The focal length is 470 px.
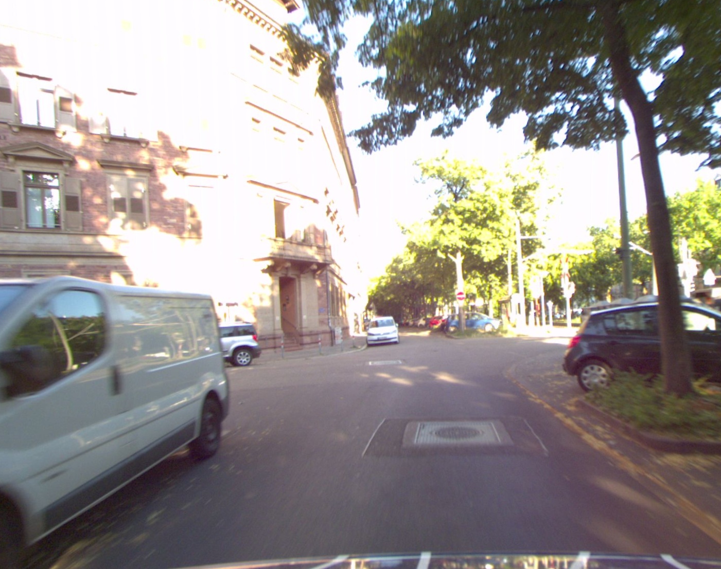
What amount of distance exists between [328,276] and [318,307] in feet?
6.88

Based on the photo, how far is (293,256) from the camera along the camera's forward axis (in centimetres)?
2409

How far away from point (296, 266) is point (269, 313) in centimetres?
315

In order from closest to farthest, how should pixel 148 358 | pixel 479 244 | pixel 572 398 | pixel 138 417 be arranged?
1. pixel 138 417
2. pixel 148 358
3. pixel 572 398
4. pixel 479 244

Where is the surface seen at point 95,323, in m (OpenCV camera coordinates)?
(-2.00, 0.32, 3.96)

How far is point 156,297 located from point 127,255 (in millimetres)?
1980

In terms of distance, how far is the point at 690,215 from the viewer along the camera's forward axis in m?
34.2

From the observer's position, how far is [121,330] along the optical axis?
428 cm

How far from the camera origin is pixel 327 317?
27.4 m

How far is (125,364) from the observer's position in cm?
420

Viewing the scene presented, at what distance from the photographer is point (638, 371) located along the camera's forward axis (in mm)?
6895

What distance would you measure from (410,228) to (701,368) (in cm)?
2554

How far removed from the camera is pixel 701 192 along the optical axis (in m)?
32.4

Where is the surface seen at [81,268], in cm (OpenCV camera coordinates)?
(-1077, -54, 2042)

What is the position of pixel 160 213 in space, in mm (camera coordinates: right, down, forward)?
(-8279, -2941, 21709)

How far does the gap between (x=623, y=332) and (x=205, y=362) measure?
20.8 ft

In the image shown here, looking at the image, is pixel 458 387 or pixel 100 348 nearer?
pixel 100 348

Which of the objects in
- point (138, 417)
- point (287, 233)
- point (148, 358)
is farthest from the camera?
point (287, 233)

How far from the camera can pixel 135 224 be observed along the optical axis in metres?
21.3

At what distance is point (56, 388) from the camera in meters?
3.61

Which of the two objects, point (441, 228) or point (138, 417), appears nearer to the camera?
point (138, 417)

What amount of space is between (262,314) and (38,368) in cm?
2023

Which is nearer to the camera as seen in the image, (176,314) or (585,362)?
(176,314)
